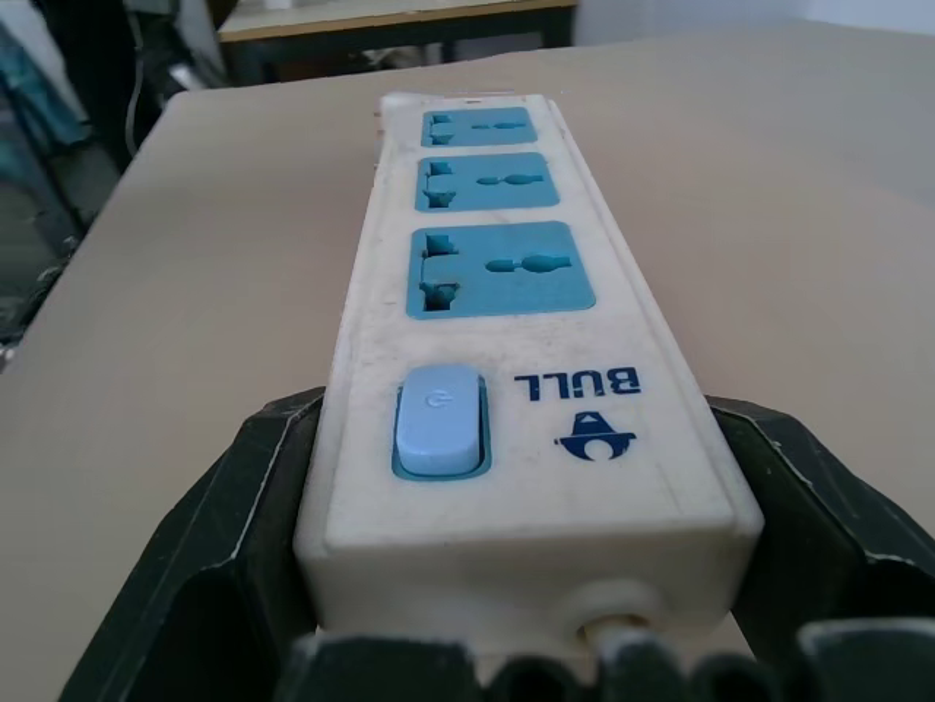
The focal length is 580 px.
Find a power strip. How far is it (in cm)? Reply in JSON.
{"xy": [497, 293], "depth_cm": 10.3}
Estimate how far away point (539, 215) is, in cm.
12.7
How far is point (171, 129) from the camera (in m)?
0.444
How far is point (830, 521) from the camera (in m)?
0.059
